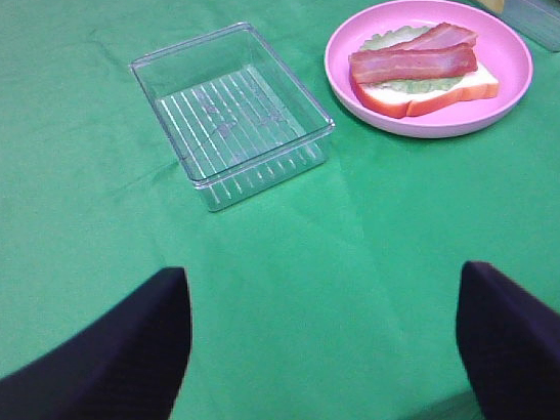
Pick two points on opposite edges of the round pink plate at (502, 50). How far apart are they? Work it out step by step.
True size ≈ 20.8 cm
Edge pixels: (326, 68), (532, 68)
Apparent size = 532 − 326 = 206 px
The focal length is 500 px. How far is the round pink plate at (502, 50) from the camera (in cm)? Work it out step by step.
Depth = focal length × true size ÷ apparent size = 500 × 20.8 ÷ 206 = 50.5 cm
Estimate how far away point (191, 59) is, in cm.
53.9
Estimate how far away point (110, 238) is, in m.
0.430
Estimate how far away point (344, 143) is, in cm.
49.0
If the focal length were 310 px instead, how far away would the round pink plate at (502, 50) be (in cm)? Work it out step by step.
Depth = focal length × true size ÷ apparent size = 310 × 20.8 ÷ 206 = 31.3 cm
